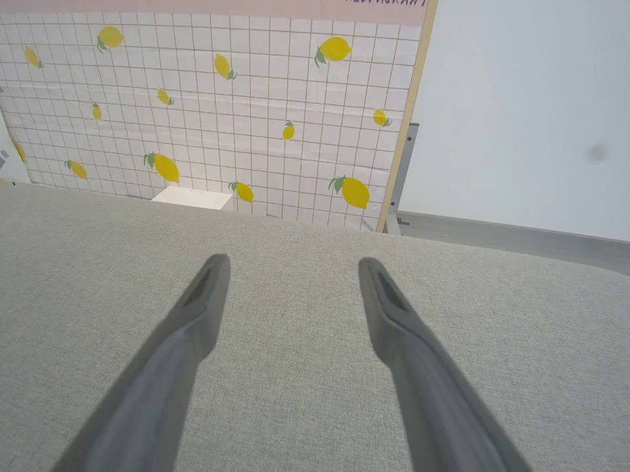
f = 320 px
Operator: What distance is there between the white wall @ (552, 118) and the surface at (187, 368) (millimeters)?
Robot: 1145mm
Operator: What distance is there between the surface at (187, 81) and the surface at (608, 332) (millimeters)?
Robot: 946mm
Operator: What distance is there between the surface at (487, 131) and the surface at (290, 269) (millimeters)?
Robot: 870mm
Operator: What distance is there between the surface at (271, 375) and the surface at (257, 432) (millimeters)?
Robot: 41mm
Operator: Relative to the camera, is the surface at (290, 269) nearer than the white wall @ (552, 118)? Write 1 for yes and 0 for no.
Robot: 1
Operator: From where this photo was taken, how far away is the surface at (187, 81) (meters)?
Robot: 0.832m from the camera.
